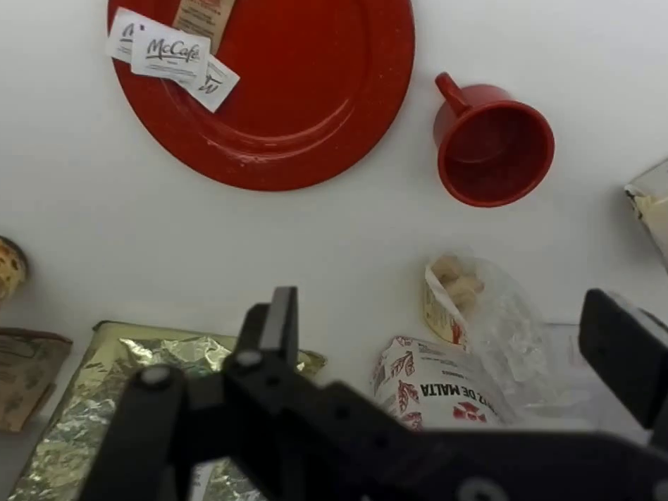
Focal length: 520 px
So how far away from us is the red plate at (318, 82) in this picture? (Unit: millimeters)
466 mm

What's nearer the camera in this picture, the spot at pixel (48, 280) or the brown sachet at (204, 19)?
the brown sachet at (204, 19)

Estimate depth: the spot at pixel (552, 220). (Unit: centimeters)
53.2 cm

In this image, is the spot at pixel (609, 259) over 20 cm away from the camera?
yes

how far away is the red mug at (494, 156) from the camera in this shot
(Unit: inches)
19.5 in

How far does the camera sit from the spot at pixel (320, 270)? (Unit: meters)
0.575 m

